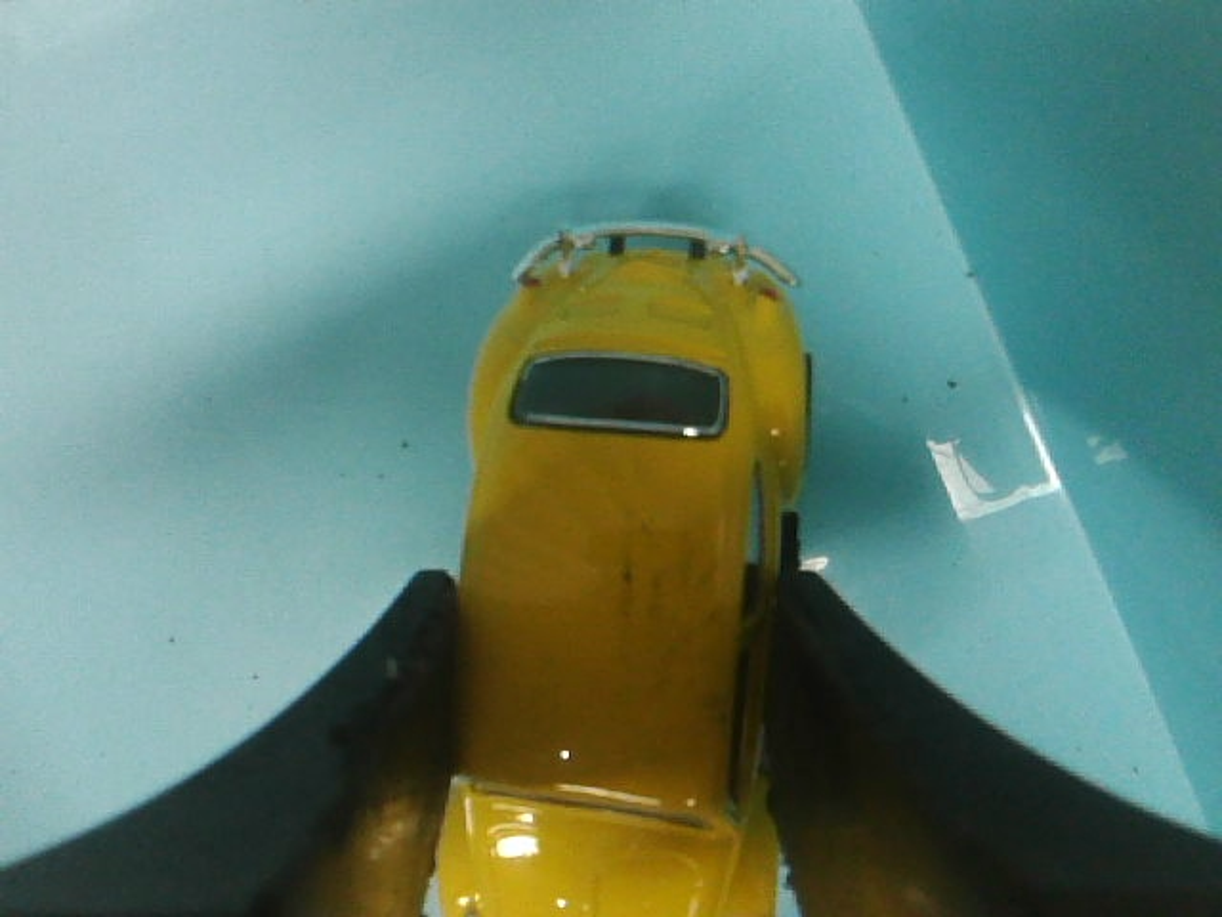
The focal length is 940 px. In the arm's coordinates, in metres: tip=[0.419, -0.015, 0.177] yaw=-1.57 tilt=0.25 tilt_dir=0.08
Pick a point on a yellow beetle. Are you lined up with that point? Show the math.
Yellow beetle: pixel (621, 575)
Where the gripper would land: (609, 688)
Gap right in the picture ≈ 0.001 m
Gap up in the picture ≈ 0.018 m
Picture right, in the arm's axes = (cos(yaw), sin(yaw)) = (cos(-1.57), sin(-1.57)) = (0.001, -1.000)
Picture up, in the arm's axes = (-sin(yaw), cos(yaw)) = (1.000, 0.001)
Move = gap right × picture right + gap up × picture up = 0.001 × (0.001, -1.000) + 0.018 × (1.000, 0.001) = (0.018, -0.001) m
New position = tip + move = (0.419, -0.015) + (0.018, -0.001) = (0.437, -0.016) m
Distance to move = √(0.018² + (-0.001)²) = 0.018 m
Lined up (within 0.02 m)? 0.018 < 0.02, so yes
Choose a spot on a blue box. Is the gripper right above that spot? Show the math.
Blue box: pixel (231, 287)
Where the gripper would land: (609, 688)
Gap right in the picture ≈ -0.069 m
Gap up in the picture ≈ 0.048 m
Picture right, in the arm's axes = (cos(yaw), sin(yaw)) = (cos(-1.57), sin(-1.57)) = (0.001, -1.000)
Picture up, in the arm's axes = (-sin(yaw), cos(yaw)) = (1.000, 0.001)
Move = gap right × picture right + gap up × picture up = -0.069 × (0.001, -1.000) + 0.048 × (1.000, 0.001) = (0.048, 0.069) m
New position = tip + move = (0.419, -0.015) + (0.048, 0.069) = (0.467, 0.054) m
Distance to move = √(0.048² + 0.069²) = 0.084 m
Lined up (within 0.02 m)? 0.084 ≥ 0.02, so no
